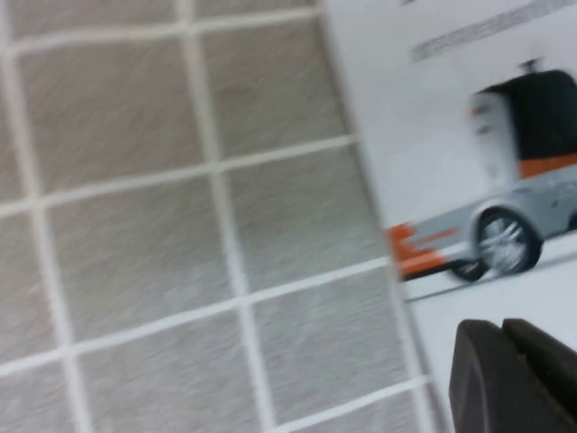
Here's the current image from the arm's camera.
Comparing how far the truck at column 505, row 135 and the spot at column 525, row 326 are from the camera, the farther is the truck at column 505, row 135.
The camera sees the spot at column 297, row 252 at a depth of 17.7 centimetres.
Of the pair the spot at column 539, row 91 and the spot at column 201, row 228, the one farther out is the spot at column 539, row 91.
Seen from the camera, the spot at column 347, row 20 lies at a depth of 18.8 centimetres.
